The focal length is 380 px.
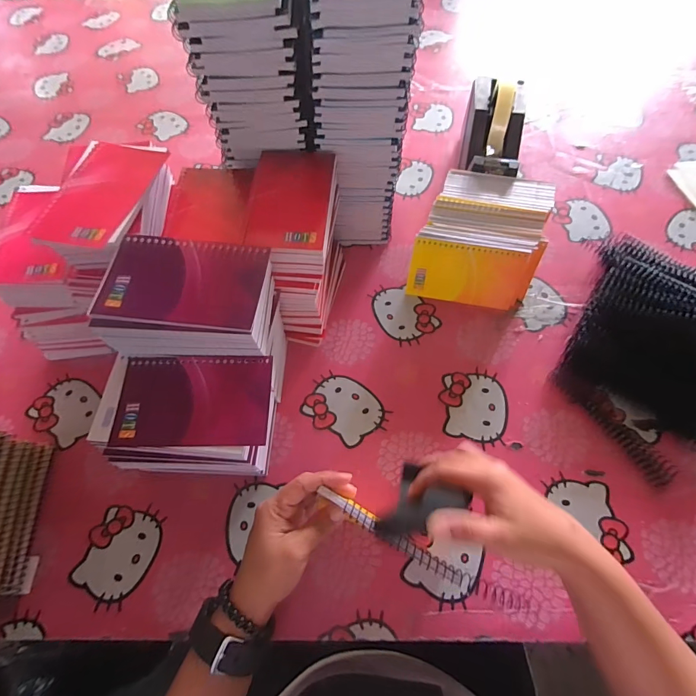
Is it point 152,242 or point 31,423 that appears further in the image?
point 31,423

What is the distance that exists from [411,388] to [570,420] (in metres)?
0.178

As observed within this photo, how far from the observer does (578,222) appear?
547 mm

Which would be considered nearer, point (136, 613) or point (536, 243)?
point (136, 613)

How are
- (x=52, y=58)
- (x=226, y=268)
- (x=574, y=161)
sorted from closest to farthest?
1. (x=226, y=268)
2. (x=574, y=161)
3. (x=52, y=58)

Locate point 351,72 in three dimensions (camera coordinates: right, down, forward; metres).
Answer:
(0.004, -0.252, 0.352)

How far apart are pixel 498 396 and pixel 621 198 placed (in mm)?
383

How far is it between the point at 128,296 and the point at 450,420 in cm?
33.9

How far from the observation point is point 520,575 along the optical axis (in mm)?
364

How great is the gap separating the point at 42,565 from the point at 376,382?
1.261 ft

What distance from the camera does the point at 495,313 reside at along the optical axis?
488mm

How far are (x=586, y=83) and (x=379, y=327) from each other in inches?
24.92

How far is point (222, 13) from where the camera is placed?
0.309 m

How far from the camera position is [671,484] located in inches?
15.30

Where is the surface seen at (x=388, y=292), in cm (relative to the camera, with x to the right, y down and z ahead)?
(5.3, -7.3, 50.7)

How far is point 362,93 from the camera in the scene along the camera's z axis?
14.50 inches

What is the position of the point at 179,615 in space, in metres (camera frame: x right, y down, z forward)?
(-0.155, 0.247, 0.355)

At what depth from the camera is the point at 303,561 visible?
31.2 centimetres

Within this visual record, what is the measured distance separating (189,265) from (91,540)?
29.7cm

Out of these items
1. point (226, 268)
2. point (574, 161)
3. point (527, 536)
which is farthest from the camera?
point (574, 161)

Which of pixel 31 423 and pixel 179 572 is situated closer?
pixel 179 572

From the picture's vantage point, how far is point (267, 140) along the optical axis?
406 millimetres

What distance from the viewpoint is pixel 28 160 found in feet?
2.115
